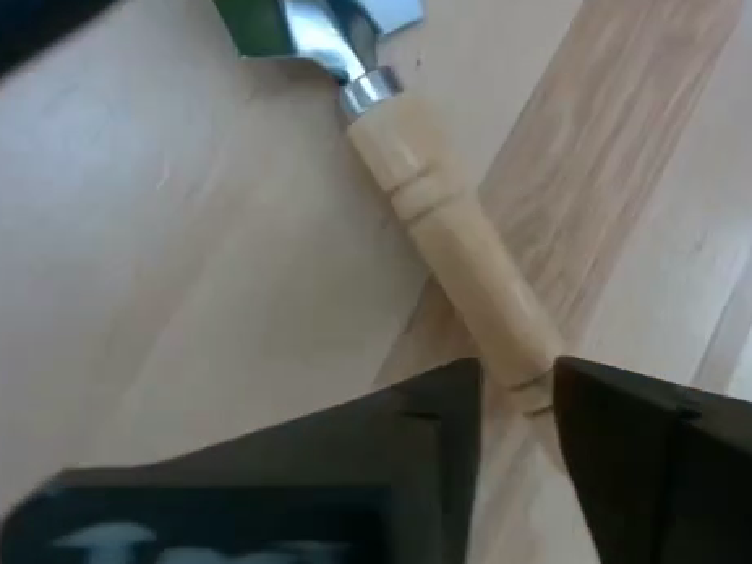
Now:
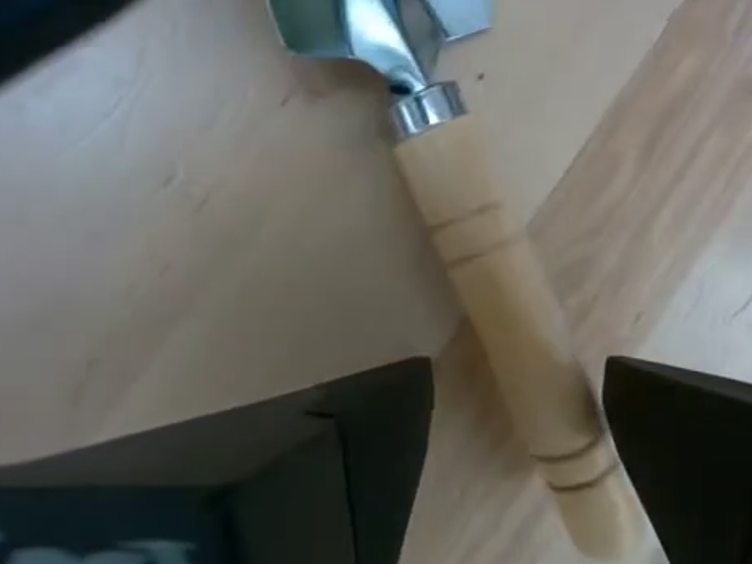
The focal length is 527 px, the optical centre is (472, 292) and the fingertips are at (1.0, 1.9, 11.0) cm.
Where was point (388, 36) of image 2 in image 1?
[328, 35]
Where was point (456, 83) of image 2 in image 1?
[391, 67]
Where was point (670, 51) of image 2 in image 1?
[594, 16]
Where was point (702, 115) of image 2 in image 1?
[633, 70]
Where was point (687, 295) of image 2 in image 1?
[643, 236]
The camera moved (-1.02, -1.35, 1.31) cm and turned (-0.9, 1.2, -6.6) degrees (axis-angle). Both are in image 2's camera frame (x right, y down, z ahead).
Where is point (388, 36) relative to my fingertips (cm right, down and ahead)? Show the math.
Same point in image 1: (328, 35)
Lens distortion: small
Without the rotation = (328, 35) rotated by (0.9, -1.2, 6.6) degrees = (346, 8)
Shift in x = 346 - 388 = -42 px
Pixels from centre = 346 - 472 = -126 px
Depth = (focal length * move right - pixels from centre * move ahead) / shift = (527 * (-1.02) - (-126) * 1.31) / (-42) = (-537.54 - (-165.06)) / (-42) = -372.48 / (-42) = 8.9 cm
Right of the camera = (x - centre x) * depth / focal length = (388 - 472) * 8.9 / 527 = -1.4 cm
Down from the camera = (y - centre y) * depth / focal length = (36 - 292) * 8.9 / 527 = -4.3 cm
From the fingertips = (right, down, depth) - fingertips = (-1.4, -4.3, 8.9) - (1.0, 1.9, 11.0) = (-2.4, -6.2, -2.1) cm
Between the fingers? no
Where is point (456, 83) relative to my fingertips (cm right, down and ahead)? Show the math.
Same point in image 1: (391, 67)
Lens distortion: small
Without the rotation = (391, 67) rotated by (0.9, -1.2, 6.6) degrees = (406, 48)
Shift in x = 406 - 456 = -50 px
Pixels from centre = 406 - 472 = -66 px
Depth = (focal length * move right - pixels from centre * move ahead) / shift = (527 * (-1.02) - (-66) * 1.31) / (-50) = (-537.54 - (-86.46)) / (-50) = -451.08 / (-50) = 9.0 cm
Right of the camera = (x - centre x) * depth / focal length = (456 - 472) * 9.0 / 527 = -0.3 cm
Down from the camera = (y - centre y) * depth / focal length = (83 - 292) * 9.0 / 527 = -3.6 cm
From the fingertips = (right, down, depth) - fingertips = (-0.3, -3.6, 9.0) - (1.0, 1.9, 11.0) = (-1.3, -5.5, -2.0) cm
Between the fingers? no
